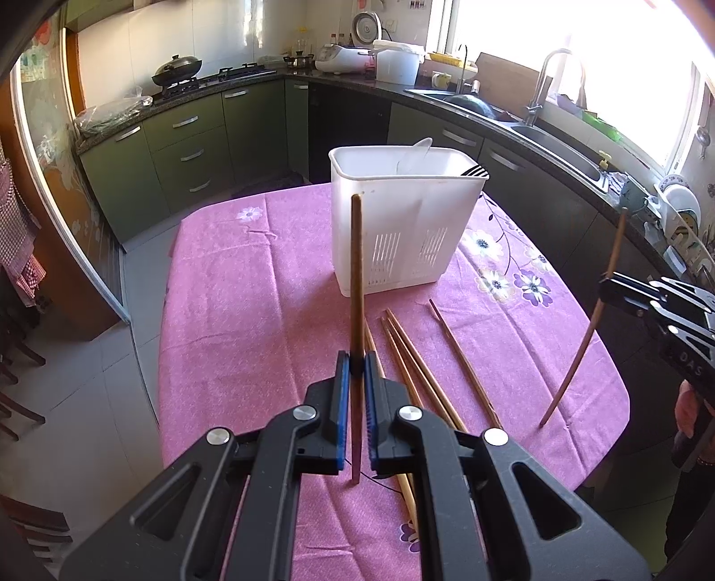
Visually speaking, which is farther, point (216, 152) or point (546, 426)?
point (216, 152)

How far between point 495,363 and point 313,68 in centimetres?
191.2

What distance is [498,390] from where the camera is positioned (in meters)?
0.257

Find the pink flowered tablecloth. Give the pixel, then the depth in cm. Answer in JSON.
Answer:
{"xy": [250, 286], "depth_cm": 32.3}

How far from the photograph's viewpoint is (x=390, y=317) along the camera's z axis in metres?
0.306

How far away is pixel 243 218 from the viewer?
1.327 feet

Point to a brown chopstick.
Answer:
(356, 277)

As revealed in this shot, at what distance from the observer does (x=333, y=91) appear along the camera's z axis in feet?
3.429

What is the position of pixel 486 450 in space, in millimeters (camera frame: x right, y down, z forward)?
(37, 44, 61)

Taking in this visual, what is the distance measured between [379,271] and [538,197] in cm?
65.7

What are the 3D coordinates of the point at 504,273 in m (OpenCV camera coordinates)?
(0.223, -0.028, 0.367)

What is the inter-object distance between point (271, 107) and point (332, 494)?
5.996 feet

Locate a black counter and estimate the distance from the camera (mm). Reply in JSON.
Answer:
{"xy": [350, 80], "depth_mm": 967}

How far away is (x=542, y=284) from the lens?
362mm

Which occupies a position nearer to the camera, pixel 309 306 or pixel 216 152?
pixel 309 306

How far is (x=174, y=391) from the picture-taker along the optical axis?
23.0 centimetres

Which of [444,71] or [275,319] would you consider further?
[444,71]

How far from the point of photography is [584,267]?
592mm

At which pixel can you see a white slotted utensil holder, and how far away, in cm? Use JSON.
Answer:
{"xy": [405, 224], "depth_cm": 24.4}

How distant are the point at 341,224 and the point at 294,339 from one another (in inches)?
5.12

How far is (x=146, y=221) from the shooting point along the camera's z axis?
1305 mm
